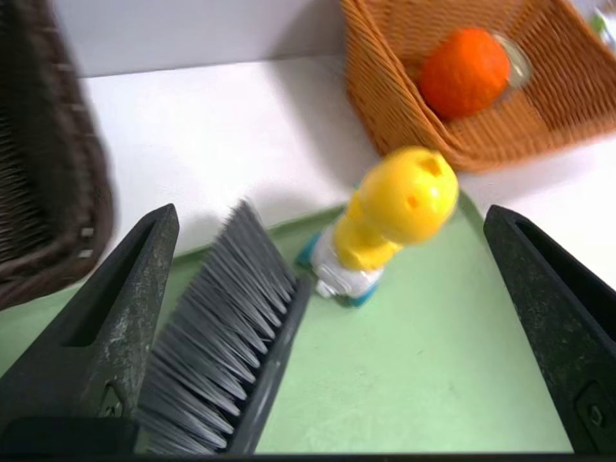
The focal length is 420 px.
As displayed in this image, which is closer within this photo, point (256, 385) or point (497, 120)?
point (256, 385)

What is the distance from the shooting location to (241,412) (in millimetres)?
216

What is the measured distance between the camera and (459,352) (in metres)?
0.312

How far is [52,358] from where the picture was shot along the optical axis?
0.069 m

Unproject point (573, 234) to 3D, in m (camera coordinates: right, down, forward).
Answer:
(0.260, 0.003, 0.413)

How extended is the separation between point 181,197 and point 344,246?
129 millimetres

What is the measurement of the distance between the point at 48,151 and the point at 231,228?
0.357 ft

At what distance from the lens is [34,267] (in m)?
0.171

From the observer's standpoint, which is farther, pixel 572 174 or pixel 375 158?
pixel 572 174

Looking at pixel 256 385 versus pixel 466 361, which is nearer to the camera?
pixel 256 385

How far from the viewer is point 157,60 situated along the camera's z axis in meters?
0.340

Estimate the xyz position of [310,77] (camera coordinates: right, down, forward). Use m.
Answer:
(0.003, -0.151, 0.405)

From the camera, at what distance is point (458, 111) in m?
0.416

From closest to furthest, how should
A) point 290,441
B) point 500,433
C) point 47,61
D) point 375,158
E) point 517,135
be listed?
point 47,61
point 290,441
point 500,433
point 375,158
point 517,135

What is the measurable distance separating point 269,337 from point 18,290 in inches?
4.90

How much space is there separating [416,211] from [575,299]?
0.133m

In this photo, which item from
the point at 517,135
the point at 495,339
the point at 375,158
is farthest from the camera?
the point at 517,135

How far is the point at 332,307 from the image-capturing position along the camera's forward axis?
297mm

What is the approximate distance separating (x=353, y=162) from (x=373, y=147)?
30 mm

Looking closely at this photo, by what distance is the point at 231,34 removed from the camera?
0.352m

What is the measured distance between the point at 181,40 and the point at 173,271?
7.62 inches

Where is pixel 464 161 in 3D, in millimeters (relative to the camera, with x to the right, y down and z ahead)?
(116, -52, 310)

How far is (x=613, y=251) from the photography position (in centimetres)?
42.0
